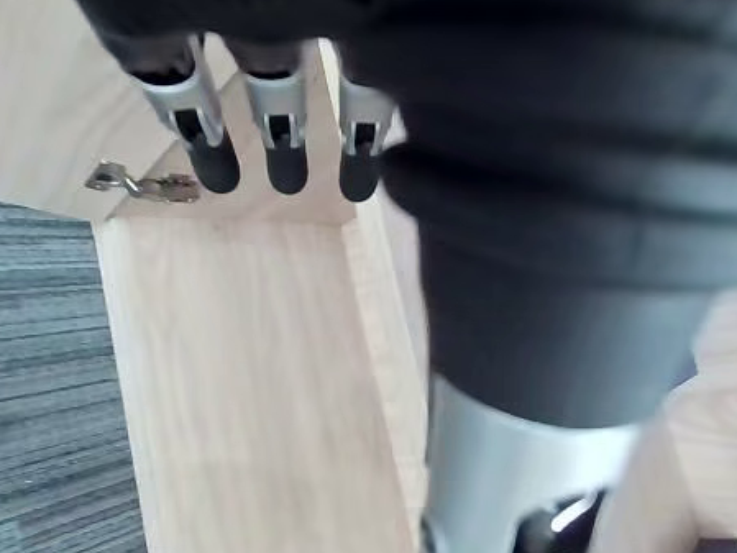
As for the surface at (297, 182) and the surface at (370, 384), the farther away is the surface at (370, 384).
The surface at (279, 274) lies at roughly 0.687 metres from the camera.
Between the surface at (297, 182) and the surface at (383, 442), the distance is 0.629 metres.
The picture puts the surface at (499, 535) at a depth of 0.063 metres.
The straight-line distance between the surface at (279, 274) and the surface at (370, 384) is 0.219 metres.
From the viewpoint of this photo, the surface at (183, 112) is 0.136 metres away.
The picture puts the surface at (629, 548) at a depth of 0.389 metres.
